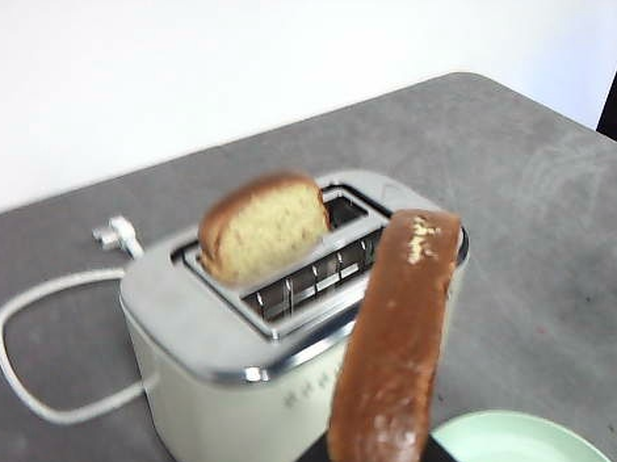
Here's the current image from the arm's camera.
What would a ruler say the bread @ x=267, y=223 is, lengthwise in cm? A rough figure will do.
10 centimetres.

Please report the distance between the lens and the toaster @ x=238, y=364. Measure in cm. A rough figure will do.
36 centimetres.

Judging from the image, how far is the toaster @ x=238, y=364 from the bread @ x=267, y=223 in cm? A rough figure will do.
12 centimetres.

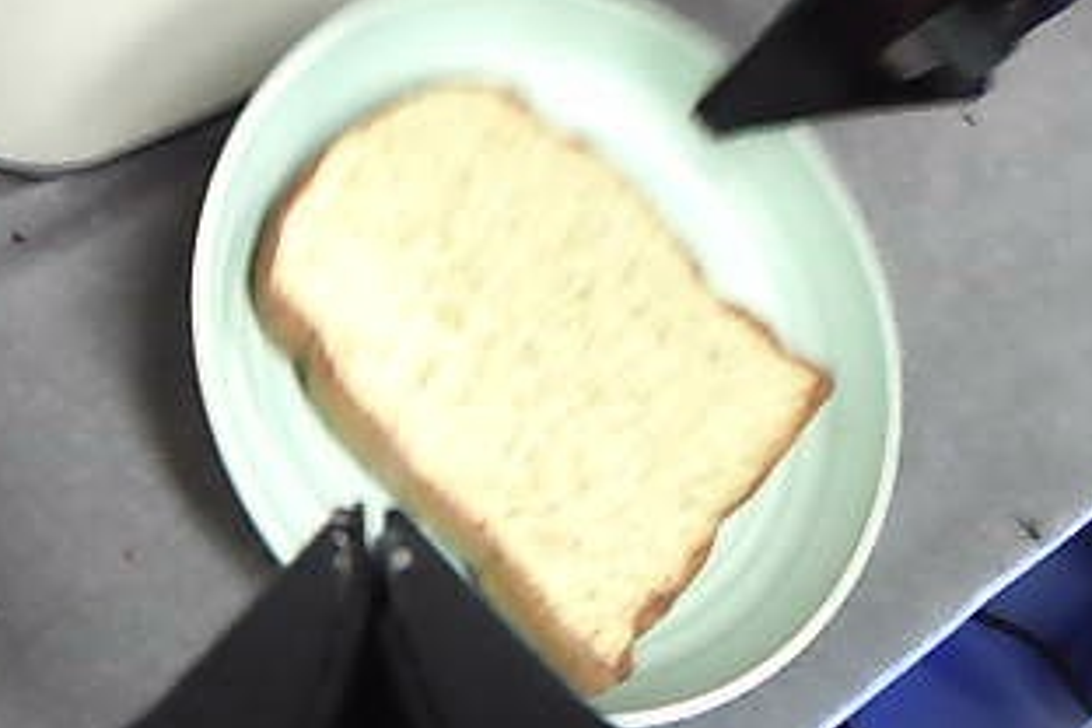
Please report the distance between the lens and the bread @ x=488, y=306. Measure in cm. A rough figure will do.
45 centimetres.

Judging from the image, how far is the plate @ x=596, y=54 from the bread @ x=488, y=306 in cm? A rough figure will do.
10 centimetres.

